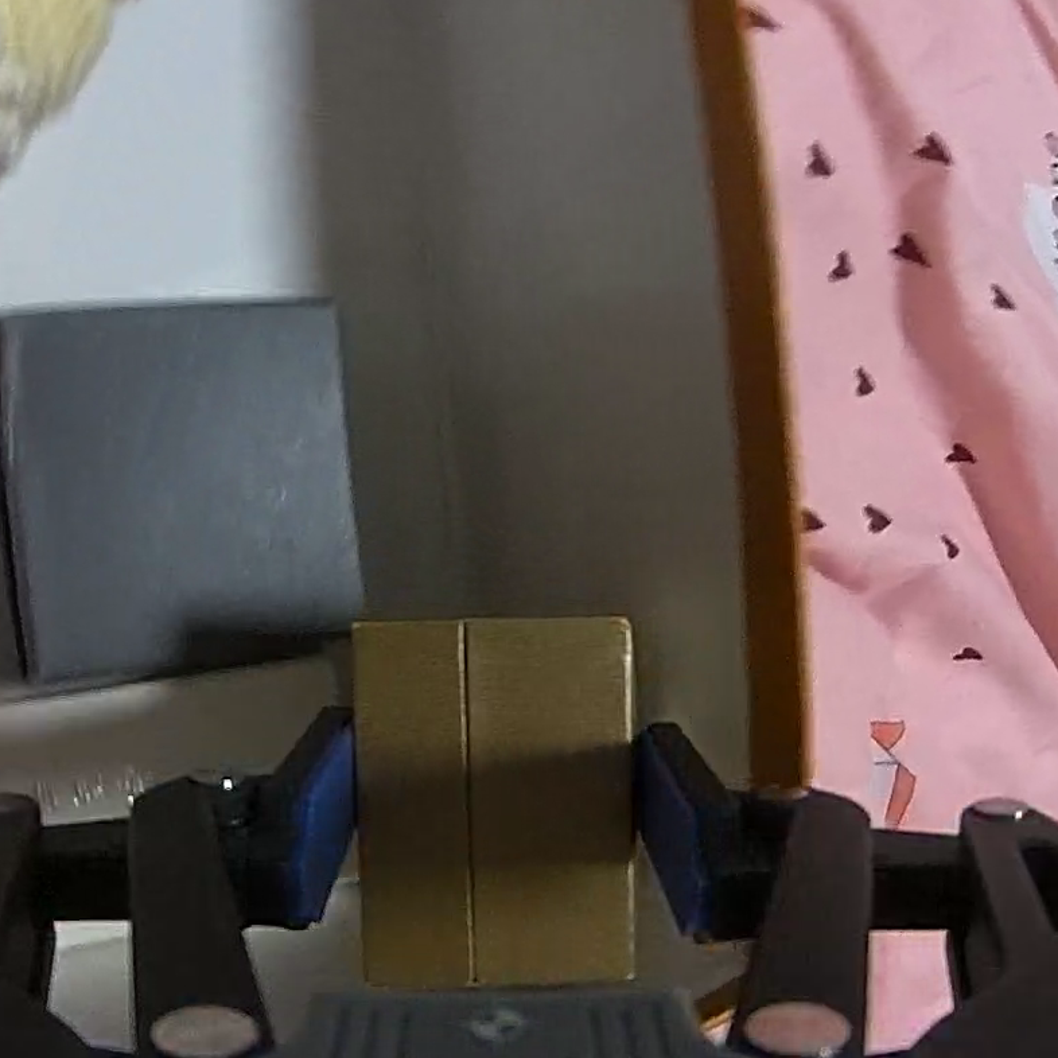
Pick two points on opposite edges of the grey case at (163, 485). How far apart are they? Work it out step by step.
Actual size ≈ 7.5 cm
Edges: (157, 301), (171, 678)
Size in pixels = √((171 - 157)² + (678 - 301)²) = 377 px
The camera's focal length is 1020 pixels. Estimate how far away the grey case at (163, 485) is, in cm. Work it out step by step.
Distance = focal length × actual size / size in pixels = 1020 × 7.5 / 377 = 20.3 cm
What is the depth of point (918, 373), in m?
0.363
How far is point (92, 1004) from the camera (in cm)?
16.7
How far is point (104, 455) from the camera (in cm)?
18.5
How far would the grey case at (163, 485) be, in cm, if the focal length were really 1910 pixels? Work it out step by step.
Distance = focal length × actual size / size in pixels = 1910 × 7.5 / 377 = 38.0 cm
